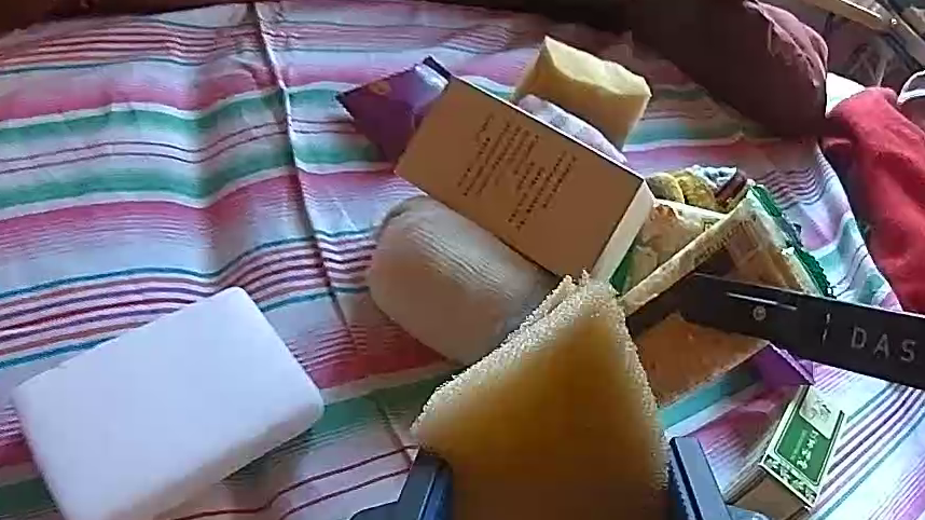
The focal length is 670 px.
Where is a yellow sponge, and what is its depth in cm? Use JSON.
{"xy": [601, 90], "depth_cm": 34.9}
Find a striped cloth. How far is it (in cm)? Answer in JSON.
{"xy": [67, 182], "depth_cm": 23.0}
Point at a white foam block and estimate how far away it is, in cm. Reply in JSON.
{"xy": [169, 407], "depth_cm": 17.8}
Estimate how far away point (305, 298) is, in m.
0.247
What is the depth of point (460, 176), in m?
0.267
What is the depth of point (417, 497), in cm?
9.9
